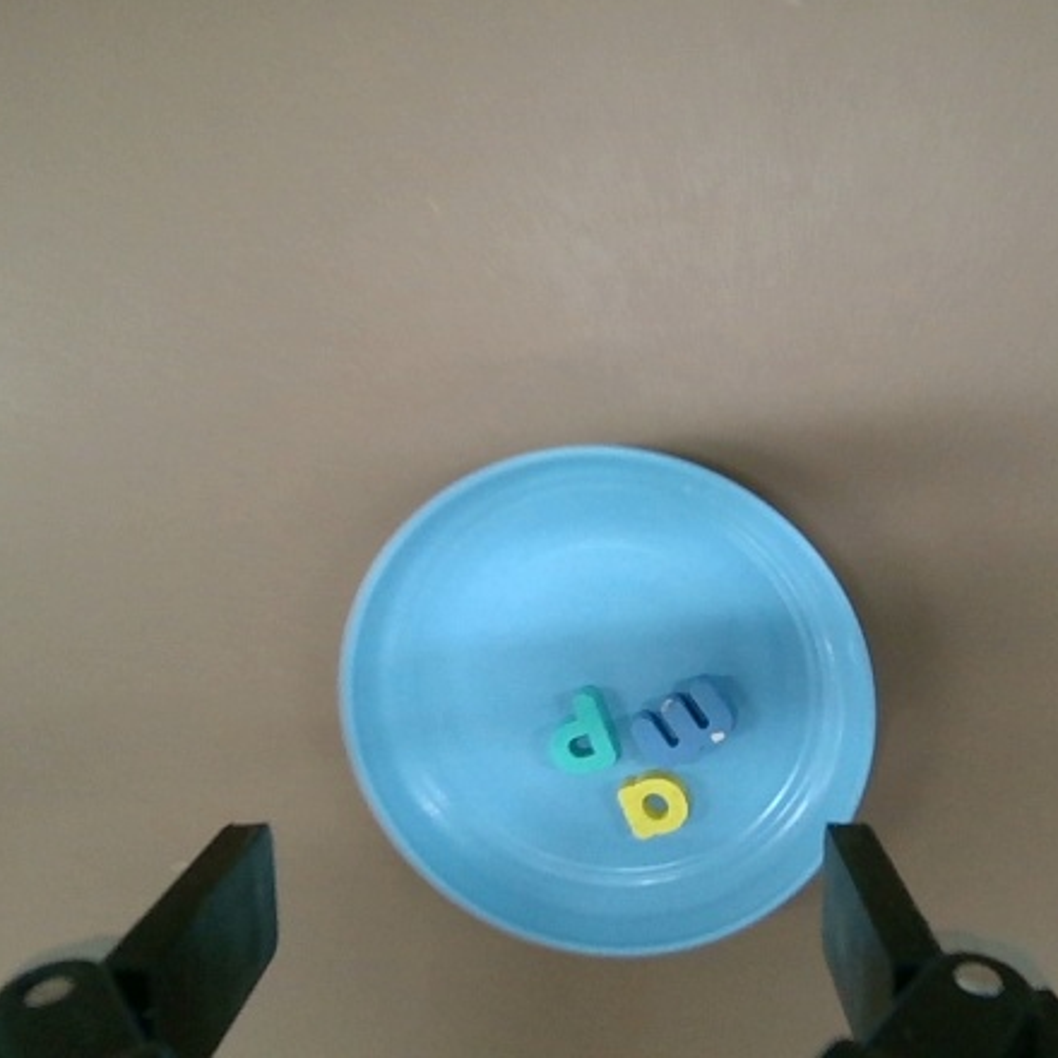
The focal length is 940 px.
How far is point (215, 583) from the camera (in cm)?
37.9
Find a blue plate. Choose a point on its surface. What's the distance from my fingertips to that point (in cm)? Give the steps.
Where the fingertips would meet: at (552, 843), depth ≈ 16.4 cm
Blue plate: at (484, 628), depth ≈ 35.9 cm
Ahead = object depth - fingertip depth = 35.9 - 16.4 = 19.5 cm
Right of the fingertips ≈ -3.8 cm
Down from the fingertips ≈ -0.9 cm
Distance = √(ahead² + right² + down²) = √(19.5² + (-3.8)² + (-0.9)²) = 19.9 cm
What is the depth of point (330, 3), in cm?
33.4
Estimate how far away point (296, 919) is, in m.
0.403
